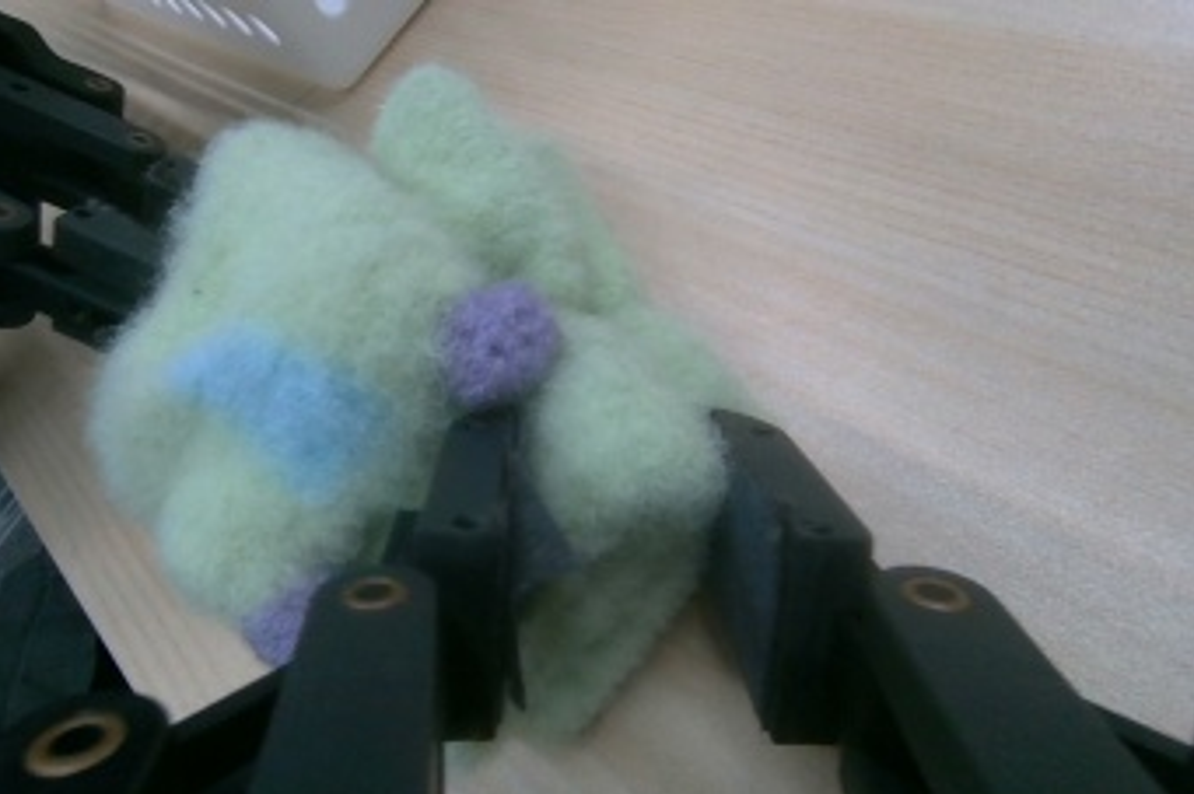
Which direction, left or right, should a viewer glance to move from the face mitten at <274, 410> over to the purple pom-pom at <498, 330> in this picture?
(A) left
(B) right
(B)
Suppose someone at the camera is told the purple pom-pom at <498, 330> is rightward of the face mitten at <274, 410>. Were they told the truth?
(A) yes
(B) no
(A)
